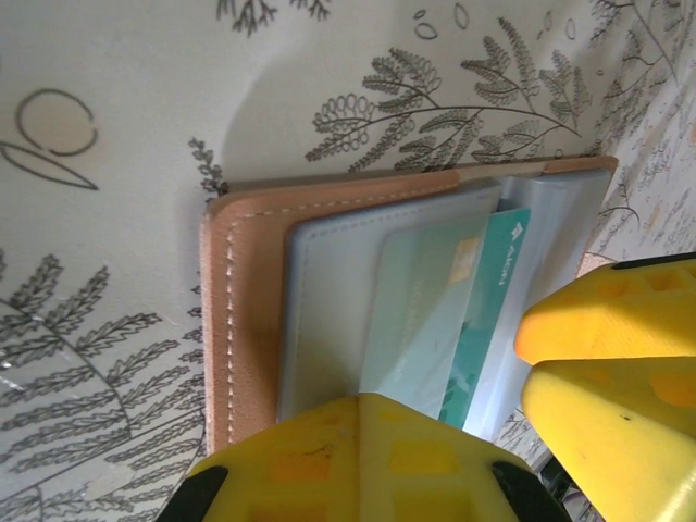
- distance camera the spot at pixel (484, 40)
I need it in metres.
- around 0.089m
- Can you tell how far the spot at pixel (494, 101) is from the camera in metres?
- around 0.100m
- Could you estimate how far the spot at pixel (630, 309) is from the camera in metres?
- around 0.113m
- Between the spot at pixel (185, 444) and the spot at pixel (524, 408), what's the distance in metres?
- around 0.078m
- Estimate, in the real 3D scene, the distance from the spot at pixel (494, 101) to the spot at pixel (520, 248). I need it in metres.
- around 0.044m
- The spot at pixel (185, 444) and the spot at pixel (520, 248): which one is nearer to the camera?
- the spot at pixel (185, 444)
- Give me the depth of the spot at pixel (524, 408). I need it in metres.
- around 0.104m
